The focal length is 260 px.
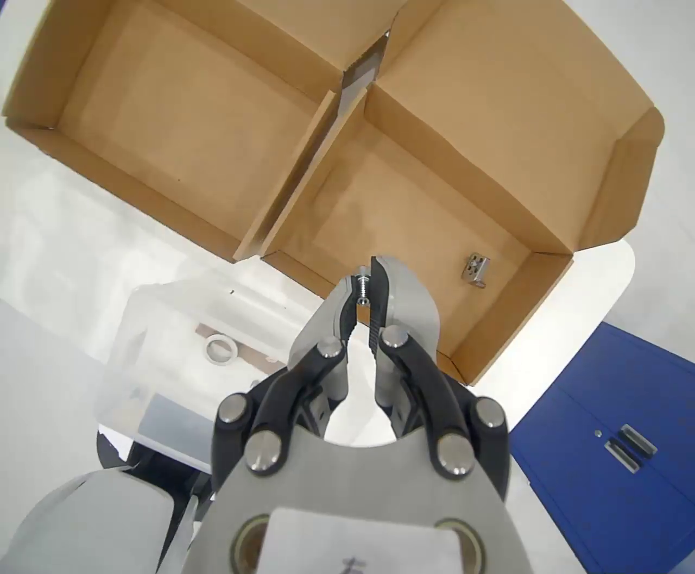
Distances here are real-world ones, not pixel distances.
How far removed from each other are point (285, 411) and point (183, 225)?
0.991 feet

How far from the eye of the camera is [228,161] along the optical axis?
0.320m

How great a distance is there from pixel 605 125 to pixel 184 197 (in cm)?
55.4

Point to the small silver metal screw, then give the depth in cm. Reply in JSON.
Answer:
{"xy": [362, 287], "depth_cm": 12.5}

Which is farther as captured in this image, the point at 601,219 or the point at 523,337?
the point at 523,337

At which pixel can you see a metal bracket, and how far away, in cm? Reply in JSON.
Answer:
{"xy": [476, 270], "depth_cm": 35.3}

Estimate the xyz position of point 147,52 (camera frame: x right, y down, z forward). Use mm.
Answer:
(-263, -267, 284)

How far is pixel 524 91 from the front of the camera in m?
0.291

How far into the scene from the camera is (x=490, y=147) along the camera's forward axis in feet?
0.931

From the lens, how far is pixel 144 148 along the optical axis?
0.305 meters

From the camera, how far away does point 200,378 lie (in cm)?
37.9

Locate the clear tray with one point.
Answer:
(135,326)

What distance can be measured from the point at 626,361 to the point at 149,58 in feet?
4.517

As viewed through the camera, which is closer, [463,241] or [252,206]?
[252,206]

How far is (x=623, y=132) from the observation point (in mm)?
339

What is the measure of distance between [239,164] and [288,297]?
185 mm

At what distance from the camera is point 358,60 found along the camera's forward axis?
25.3 cm

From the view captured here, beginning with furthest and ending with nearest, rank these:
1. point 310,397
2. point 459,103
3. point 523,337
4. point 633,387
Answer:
point 633,387 > point 523,337 > point 459,103 > point 310,397

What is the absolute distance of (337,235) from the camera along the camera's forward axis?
1.133 ft

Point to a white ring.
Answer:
(222,349)

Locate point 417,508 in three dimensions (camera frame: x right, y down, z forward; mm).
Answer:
(11, 48, 50)
